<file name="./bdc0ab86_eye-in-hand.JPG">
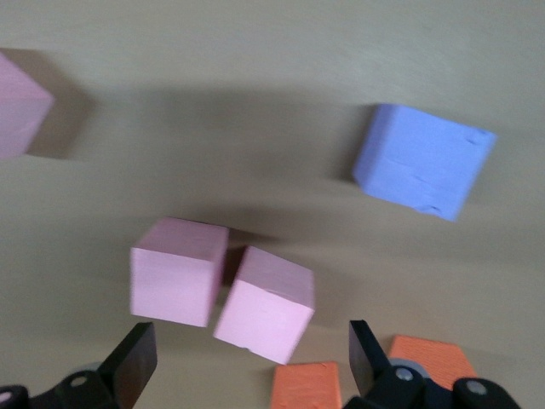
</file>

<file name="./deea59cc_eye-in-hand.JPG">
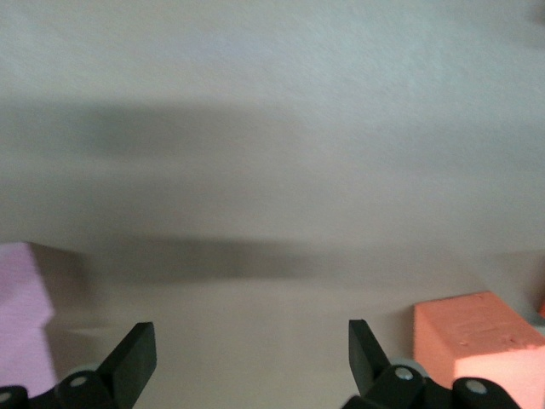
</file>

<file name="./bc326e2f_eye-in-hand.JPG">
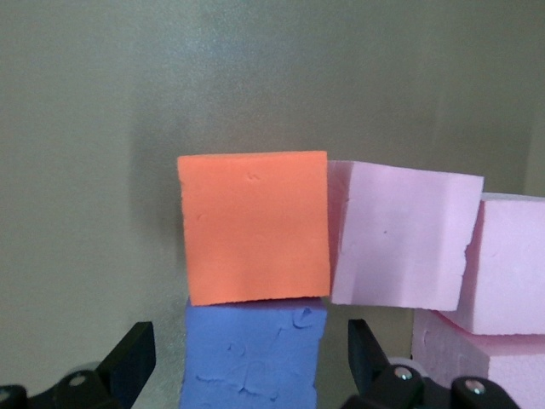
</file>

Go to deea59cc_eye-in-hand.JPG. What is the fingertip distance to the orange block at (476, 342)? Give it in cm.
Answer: 16.1
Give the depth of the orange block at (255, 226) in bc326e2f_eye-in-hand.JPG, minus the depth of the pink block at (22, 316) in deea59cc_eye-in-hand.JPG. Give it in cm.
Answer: -7.2
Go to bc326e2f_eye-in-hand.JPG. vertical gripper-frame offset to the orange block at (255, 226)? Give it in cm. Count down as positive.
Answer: -5.5
